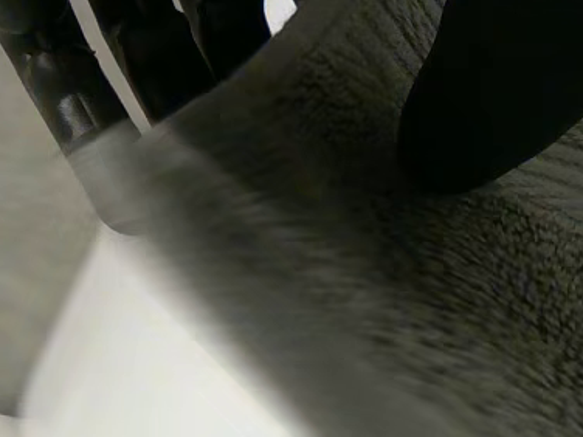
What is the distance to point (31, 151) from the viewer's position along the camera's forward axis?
640mm

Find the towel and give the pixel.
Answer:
(543, 358)

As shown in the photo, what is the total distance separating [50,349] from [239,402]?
1.418ft

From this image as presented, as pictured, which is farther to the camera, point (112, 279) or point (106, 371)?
point (112, 279)

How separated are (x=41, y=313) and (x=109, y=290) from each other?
16.2cm

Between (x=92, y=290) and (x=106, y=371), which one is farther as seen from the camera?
(x=92, y=290)

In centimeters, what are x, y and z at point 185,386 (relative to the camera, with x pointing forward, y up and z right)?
(35.9, -10.0, -6.3)

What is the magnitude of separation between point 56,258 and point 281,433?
1.579ft

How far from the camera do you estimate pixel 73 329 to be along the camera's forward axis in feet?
2.024

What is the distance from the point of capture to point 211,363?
13.64 inches

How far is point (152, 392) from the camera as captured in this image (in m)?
0.396

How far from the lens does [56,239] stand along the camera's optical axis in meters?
0.670

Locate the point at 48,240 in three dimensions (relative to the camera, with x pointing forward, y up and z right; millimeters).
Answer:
(667, -25, -266)

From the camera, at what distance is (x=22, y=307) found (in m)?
0.669

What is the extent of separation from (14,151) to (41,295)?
0.531 feet

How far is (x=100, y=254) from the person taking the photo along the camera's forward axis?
25.61 inches

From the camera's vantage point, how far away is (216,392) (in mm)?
328
